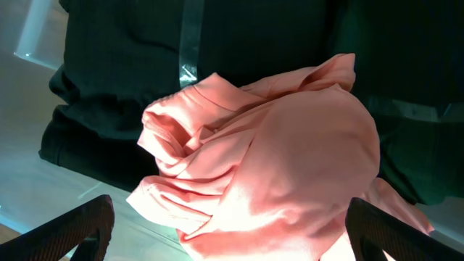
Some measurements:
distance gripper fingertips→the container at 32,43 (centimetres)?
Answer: about 33.1 cm
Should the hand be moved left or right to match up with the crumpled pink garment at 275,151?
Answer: right
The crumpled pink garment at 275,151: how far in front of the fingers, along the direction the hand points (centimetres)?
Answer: about 6.4 cm
